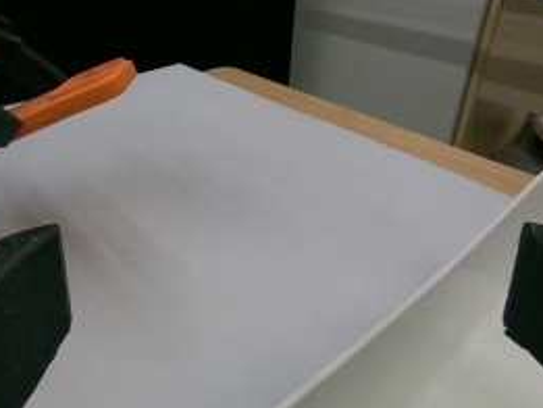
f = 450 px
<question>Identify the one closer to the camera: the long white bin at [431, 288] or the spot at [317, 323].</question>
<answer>the long white bin at [431, 288]</answer>
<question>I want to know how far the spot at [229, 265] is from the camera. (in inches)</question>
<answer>13.0 in</answer>
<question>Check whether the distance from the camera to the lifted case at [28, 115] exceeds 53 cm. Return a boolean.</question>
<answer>false</answer>
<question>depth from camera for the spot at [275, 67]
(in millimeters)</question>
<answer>1677 mm</answer>
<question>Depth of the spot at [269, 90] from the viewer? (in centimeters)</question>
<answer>69.6 cm</answer>
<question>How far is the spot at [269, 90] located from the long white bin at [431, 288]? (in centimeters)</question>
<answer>55.6 cm</answer>
